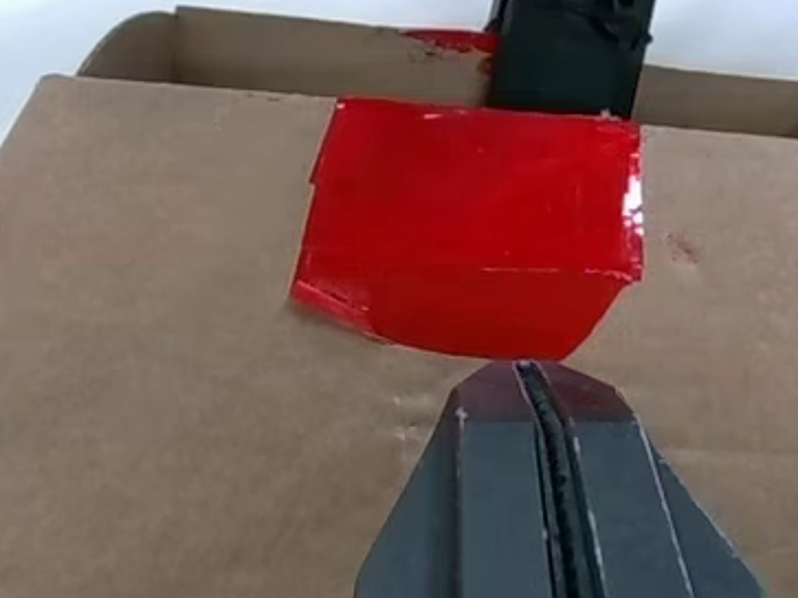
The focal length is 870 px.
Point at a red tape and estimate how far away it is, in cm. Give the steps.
Pixel: (471, 229)
Edge pixels: (309, 218), (640, 245)
Apparent size = √((640 - 309)² + (245 - 218)²) = 332 px
Actual size ≈ 4.6 cm
Distance from the camera = focal length · actual size / apparent size = 870 · 4.6 / 332 = 12.1 cm
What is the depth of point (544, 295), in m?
0.116
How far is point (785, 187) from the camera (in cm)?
13.0
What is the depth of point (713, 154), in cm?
13.5
